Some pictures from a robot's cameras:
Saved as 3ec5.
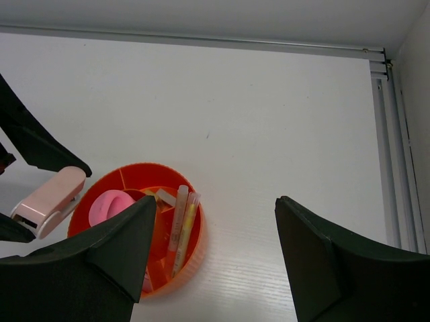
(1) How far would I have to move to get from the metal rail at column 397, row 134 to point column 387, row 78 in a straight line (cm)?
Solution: 12.4 cm
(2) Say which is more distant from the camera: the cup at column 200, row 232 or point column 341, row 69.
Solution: point column 341, row 69
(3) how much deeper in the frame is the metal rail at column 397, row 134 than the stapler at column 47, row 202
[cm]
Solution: 23.3 cm
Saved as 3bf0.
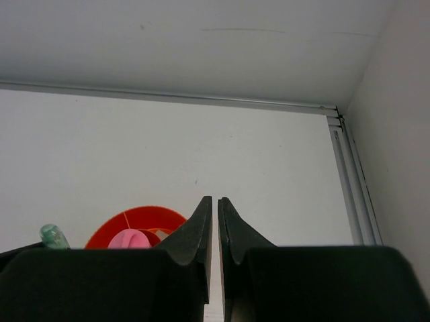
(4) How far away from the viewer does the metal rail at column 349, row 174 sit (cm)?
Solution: 52.7 cm
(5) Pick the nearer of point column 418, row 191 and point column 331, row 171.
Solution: point column 418, row 191
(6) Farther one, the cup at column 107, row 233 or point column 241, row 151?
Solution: point column 241, row 151
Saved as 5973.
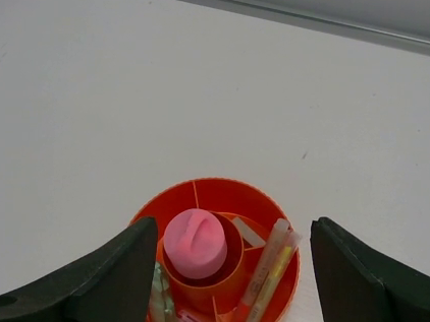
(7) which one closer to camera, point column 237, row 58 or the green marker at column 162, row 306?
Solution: the green marker at column 162, row 306
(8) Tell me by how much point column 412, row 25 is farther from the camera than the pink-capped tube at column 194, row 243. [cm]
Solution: 31.4 cm
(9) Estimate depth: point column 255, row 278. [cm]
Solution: 32.1 cm
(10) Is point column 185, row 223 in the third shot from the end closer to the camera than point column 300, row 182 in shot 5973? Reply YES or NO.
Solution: YES
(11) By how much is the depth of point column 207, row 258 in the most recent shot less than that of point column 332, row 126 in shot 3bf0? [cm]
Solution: 33.6 cm
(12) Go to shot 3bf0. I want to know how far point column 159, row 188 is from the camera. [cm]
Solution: 48.1 cm
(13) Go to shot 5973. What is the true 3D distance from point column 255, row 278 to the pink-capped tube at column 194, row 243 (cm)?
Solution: 8.3 cm
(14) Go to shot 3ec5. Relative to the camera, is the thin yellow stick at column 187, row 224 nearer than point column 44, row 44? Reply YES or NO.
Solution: YES
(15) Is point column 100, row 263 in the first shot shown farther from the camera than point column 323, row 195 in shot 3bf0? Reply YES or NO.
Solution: NO
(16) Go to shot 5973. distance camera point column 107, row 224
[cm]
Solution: 45.0 cm
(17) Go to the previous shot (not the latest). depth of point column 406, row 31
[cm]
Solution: 44.6 cm
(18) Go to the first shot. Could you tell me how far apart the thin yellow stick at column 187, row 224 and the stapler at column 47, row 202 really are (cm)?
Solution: 13.5 cm
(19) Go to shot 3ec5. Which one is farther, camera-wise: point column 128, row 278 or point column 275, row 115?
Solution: point column 275, row 115
